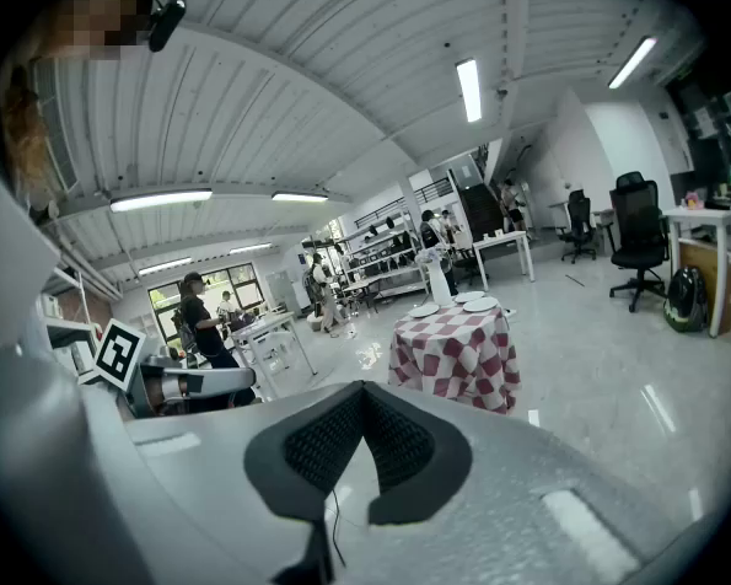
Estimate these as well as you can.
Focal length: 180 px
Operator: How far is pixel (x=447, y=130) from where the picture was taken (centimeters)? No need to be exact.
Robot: ~258 cm
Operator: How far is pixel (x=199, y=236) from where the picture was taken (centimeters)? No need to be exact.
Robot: ~312 cm
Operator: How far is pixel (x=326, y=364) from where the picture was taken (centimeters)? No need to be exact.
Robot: ~223 cm
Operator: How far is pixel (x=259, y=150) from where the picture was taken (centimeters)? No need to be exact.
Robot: ~183 cm
